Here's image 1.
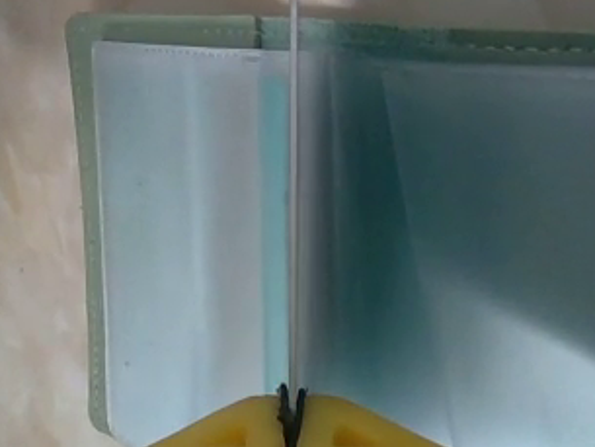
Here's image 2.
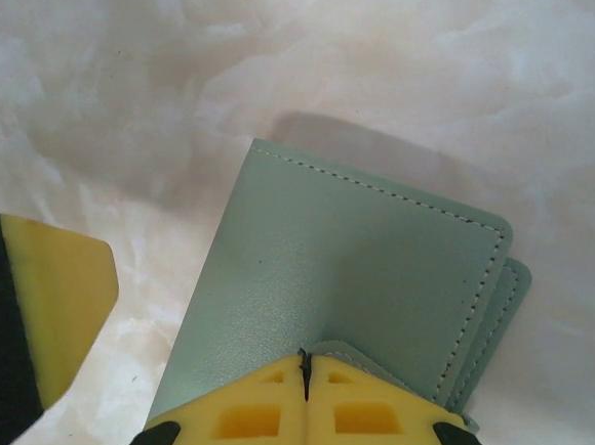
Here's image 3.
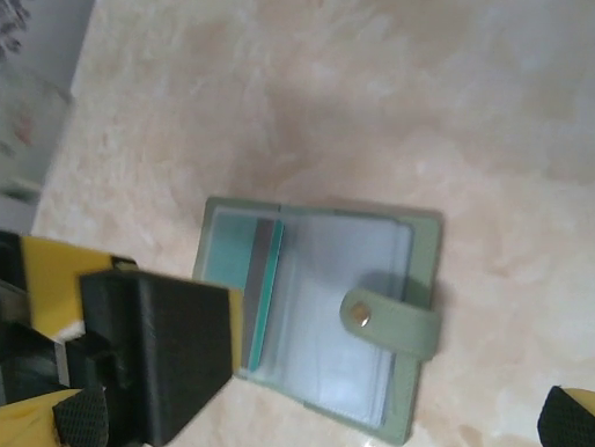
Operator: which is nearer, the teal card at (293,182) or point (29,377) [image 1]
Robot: The nearer one is the teal card at (293,182).
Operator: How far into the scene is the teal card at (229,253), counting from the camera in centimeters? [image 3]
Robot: About 27.8 centimetres.
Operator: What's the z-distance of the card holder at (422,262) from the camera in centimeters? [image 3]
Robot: About 20.5 centimetres from the camera.
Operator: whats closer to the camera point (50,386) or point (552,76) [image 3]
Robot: The closer one is point (50,386).
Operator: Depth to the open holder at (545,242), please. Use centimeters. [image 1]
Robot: Roughly 10.9 centimetres.
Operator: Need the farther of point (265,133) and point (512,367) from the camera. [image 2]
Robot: Point (265,133) is further away.
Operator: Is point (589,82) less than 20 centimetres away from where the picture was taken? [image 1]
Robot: Yep
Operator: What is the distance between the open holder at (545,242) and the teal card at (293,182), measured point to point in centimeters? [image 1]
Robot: That's roughly 4.2 centimetres.
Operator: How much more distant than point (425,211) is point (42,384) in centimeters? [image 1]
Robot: Approximately 12.1 centimetres.
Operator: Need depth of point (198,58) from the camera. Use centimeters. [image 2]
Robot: Its depth is about 13.4 centimetres.
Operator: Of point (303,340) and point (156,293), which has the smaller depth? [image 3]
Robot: Point (156,293) is nearer the lens.
